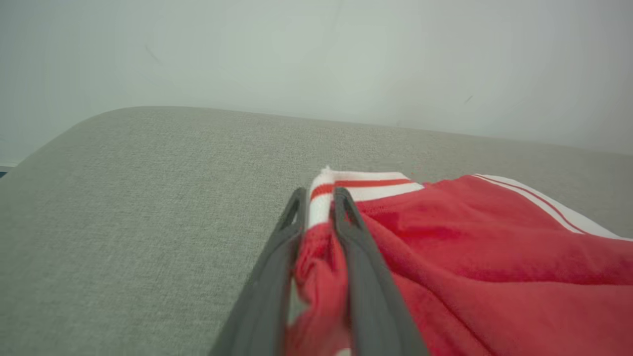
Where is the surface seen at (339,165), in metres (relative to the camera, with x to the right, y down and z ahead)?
(0.022, -0.023, 0.244)

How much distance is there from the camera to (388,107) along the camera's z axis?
463mm

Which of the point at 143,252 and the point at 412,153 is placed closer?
the point at 143,252

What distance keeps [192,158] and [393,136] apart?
0.809 ft

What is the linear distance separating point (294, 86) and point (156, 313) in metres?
0.406

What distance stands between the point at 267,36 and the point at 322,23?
3.63 inches

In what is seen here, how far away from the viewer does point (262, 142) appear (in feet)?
0.871

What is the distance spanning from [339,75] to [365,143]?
0.198m

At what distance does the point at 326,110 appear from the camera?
0.467 meters

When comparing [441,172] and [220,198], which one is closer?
[220,198]

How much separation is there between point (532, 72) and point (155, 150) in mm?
610

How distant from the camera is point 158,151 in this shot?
0.772 ft

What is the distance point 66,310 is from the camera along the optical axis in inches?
4.91

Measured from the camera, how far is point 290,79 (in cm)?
43.0

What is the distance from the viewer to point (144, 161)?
0.726 feet

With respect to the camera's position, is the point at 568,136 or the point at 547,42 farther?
the point at 568,136

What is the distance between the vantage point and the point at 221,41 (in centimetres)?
39.0

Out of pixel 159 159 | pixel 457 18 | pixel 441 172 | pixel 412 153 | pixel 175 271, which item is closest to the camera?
pixel 175 271

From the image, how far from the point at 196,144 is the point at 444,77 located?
16.85 inches

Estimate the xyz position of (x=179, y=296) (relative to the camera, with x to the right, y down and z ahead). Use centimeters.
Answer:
(-8.2, 6.5, 13.7)

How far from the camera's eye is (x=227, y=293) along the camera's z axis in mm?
142

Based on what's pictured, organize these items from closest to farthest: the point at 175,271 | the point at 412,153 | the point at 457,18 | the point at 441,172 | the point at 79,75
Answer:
the point at 175,271 → the point at 441,172 → the point at 412,153 → the point at 457,18 → the point at 79,75

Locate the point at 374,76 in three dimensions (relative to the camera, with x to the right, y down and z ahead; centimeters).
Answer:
(10.2, -20.1, 42.7)
